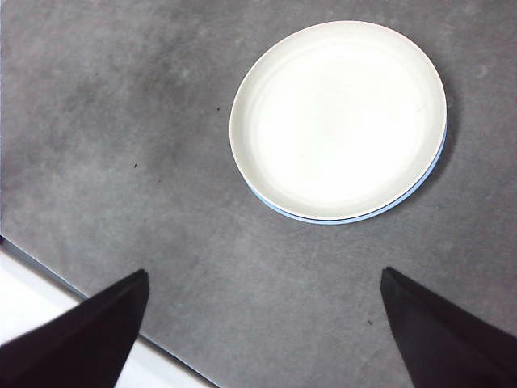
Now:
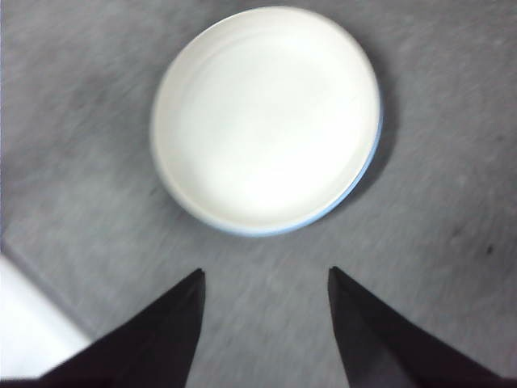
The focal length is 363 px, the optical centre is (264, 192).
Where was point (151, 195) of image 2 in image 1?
[134, 168]
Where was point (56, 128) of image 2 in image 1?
[48, 130]
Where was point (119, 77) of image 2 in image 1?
[103, 84]
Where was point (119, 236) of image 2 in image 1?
[106, 205]
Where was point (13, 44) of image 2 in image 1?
[7, 71]
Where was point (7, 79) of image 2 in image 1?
[2, 99]
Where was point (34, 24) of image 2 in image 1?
[27, 54]
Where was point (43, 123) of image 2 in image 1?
[36, 128]
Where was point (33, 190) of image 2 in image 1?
[27, 182]
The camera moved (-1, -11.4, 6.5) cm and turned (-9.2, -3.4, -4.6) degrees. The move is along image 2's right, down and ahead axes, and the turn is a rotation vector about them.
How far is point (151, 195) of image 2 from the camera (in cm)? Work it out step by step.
Match in image 1: (134, 168)
Lens distortion: small
Without the rotation = (134, 168) rotated by (9.2, 3.4, 4.6) degrees = (160, 100)
Disparity in y = 100 - 195 = -95 px
Pixels from centre = 100 - 192 = -92 px
Depth = (focal length * move down - pixels from centre * move ahead) / disparity = (363 * (-11.4) - (-92) * 6.5) / (-95) = (-4138.2 - (-598)) / (-95) = -3540.2 / (-95) = 37.3 cm
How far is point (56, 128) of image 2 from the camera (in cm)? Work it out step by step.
Match in image 1: (48, 130)
Lens distortion: small
Without the rotation = (48, 130) rotated by (9.2, 3.4, 4.6) degrees = (75, 54)
Disparity in y = 54 - 128 = -74 px
Pixels from centre = 54 - 192 = -138 px
Depth = (focal length * move down - pixels from centre * move ahead) / disparity = (363 * (-11.4) - (-138) * 6.5) / (-74) = (-4138.2 - (-897)) / (-74) = -3241.2 / (-74) = 43.8 cm
